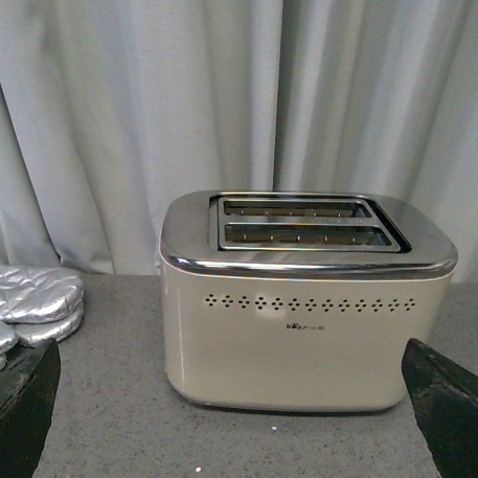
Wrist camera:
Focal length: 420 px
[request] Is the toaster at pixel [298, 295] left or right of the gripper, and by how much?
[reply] Right by 77 mm
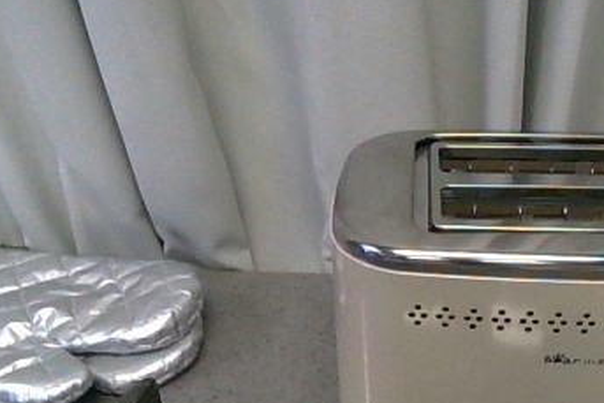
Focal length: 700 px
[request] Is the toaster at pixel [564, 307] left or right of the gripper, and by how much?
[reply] Right by 77 mm
